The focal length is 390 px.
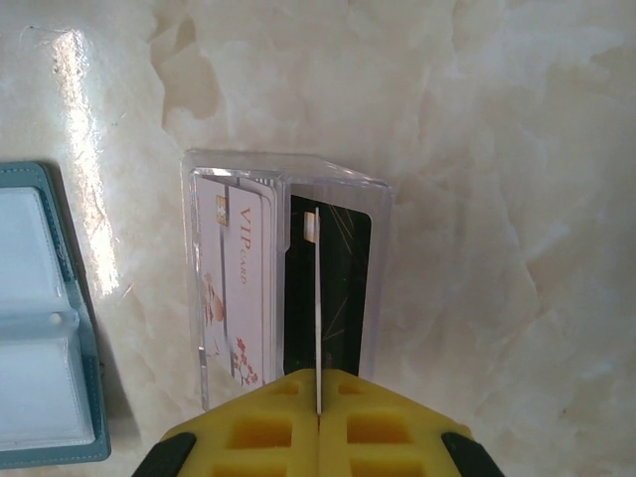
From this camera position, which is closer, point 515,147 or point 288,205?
point 288,205

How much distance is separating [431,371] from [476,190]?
100 millimetres

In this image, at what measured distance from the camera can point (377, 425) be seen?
0.233ft

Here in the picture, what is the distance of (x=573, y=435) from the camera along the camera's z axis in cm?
22.7

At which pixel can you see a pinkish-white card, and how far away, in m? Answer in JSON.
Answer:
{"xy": [238, 288], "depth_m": 0.156}

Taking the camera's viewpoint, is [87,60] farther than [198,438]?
Yes

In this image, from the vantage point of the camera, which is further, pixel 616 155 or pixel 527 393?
pixel 527 393

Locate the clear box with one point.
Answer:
(288,165)

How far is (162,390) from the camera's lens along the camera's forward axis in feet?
0.702

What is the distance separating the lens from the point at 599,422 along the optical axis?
224mm

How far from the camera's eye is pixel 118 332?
0.665 feet

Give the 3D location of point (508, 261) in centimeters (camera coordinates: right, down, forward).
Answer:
(9.5, 0.9, 19.4)

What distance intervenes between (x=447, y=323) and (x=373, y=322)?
0.129 feet

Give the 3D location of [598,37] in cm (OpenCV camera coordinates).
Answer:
(11.9, -8.7, 16.4)

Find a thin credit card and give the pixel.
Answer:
(318, 328)

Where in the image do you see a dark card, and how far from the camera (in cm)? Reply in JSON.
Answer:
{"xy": [345, 298], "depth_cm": 13.8}

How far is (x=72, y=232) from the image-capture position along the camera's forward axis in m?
0.186

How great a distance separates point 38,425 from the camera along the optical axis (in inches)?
7.78

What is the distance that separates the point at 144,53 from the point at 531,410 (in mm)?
269

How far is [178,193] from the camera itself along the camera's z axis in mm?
181

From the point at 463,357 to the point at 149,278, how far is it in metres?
0.169
